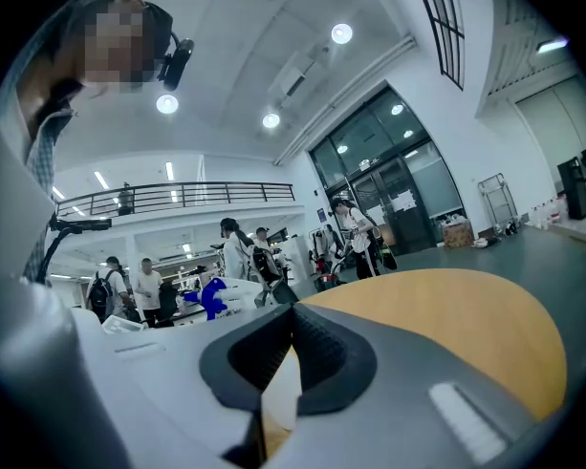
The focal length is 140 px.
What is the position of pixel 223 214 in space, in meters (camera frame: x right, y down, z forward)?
(-1.499, -0.432, 2.925)

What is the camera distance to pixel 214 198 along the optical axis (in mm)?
3164

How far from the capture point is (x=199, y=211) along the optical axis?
258.1 centimetres

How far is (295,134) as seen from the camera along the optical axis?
146.43 inches

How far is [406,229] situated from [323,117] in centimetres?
330.3

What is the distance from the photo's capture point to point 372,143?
2.70 m

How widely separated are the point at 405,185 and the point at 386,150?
2.844ft

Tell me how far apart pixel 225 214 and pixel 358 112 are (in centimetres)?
394.2

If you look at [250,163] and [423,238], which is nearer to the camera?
[423,238]

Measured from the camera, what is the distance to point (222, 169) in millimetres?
3328

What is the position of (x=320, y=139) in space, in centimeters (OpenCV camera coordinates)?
(75.3, -261.7, 353.4)

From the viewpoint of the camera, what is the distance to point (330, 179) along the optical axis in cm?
375.9

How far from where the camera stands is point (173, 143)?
267.4 centimetres

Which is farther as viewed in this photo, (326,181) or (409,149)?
(326,181)

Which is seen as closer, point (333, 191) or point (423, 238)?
point (423, 238)

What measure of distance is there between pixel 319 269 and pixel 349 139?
3.35m

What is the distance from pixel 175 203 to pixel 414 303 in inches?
159.57

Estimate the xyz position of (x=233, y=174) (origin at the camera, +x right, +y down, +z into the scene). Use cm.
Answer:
(-154.4, -156.6, 346.2)

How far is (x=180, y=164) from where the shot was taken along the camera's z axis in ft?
11.11

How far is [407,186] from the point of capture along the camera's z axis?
2.38 m

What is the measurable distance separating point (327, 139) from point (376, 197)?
208.0 cm
